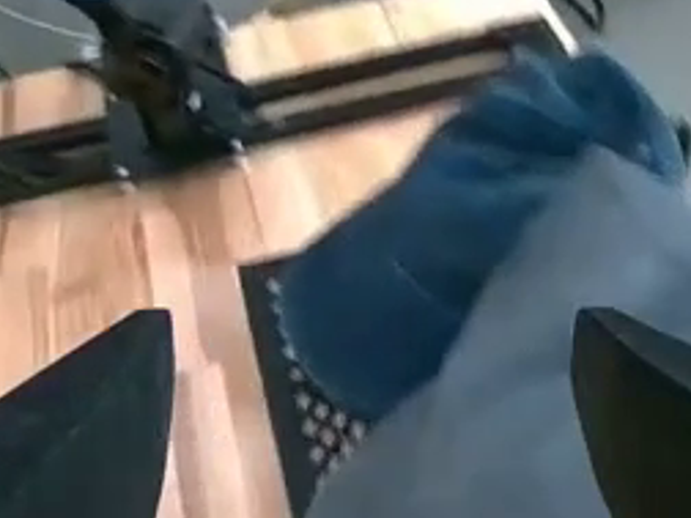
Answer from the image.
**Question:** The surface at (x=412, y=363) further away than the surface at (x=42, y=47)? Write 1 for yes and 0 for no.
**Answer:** 0

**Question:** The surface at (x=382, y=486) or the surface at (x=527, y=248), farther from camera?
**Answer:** The surface at (x=382, y=486).

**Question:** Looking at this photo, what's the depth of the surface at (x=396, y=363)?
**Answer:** 446mm.

